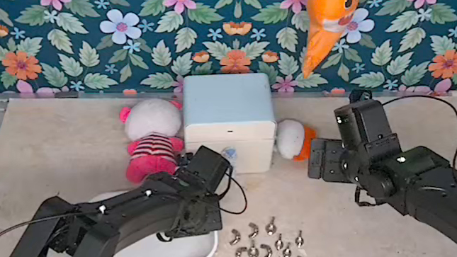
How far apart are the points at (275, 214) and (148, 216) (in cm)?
45.1
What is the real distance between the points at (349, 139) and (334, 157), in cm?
10.7
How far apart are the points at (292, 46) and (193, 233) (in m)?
0.506
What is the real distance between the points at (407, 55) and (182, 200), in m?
0.740
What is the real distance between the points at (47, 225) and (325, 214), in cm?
62.8
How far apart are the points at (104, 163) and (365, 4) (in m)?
0.644
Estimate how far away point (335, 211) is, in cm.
103.2
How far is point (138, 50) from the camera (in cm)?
117.1
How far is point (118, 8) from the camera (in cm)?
108.1
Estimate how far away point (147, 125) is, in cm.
108.7
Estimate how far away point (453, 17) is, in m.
1.103
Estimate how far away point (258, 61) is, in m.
1.194
